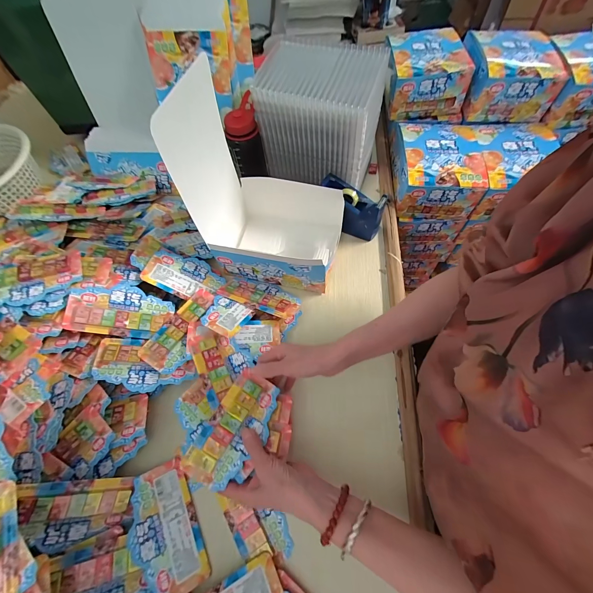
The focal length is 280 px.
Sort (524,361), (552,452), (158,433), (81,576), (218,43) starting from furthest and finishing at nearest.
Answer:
(218,43)
(158,433)
(81,576)
(524,361)
(552,452)

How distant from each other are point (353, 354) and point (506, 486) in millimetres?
193

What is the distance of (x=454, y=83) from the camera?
0.57 metres

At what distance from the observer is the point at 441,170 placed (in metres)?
0.55

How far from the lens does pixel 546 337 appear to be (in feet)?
0.59

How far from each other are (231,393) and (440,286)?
1.026 feet

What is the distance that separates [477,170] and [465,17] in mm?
2151

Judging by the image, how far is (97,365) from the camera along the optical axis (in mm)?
420

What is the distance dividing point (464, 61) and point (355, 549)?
82.1cm

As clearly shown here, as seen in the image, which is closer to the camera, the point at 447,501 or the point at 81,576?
the point at 447,501

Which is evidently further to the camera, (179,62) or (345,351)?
(179,62)

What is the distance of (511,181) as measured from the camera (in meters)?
0.53

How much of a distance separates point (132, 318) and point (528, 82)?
33.27 inches

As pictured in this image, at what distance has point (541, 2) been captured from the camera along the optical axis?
55.11 inches

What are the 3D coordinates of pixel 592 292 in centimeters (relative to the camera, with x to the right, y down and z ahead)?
(16.4, -0.2, 15.6)

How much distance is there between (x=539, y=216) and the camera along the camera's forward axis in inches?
8.23

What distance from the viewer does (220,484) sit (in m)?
0.35

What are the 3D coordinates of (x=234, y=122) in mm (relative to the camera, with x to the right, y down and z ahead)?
(-109, -307, 496)

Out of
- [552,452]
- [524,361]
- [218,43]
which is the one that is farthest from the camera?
[218,43]

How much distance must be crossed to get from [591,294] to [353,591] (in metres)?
0.43

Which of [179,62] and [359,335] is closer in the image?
[359,335]

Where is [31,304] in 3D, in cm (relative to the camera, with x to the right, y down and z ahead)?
(-38.8, 1.2, 41.2)

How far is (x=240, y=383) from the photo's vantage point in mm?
403
